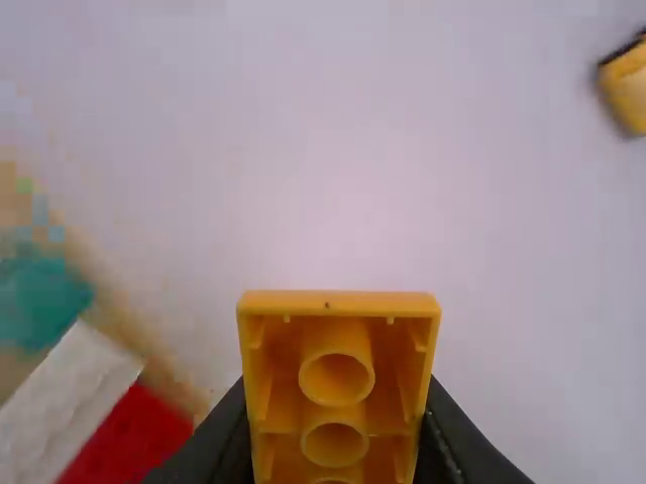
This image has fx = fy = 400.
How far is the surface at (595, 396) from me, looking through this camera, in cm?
25.2 centimetres

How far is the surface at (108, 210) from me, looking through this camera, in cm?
18.0 centimetres

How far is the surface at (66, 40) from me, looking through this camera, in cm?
18.1 centimetres

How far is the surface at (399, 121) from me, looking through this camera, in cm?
22.7 centimetres

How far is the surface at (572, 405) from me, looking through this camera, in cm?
24.6 centimetres

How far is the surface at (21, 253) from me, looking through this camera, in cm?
16.4 centimetres

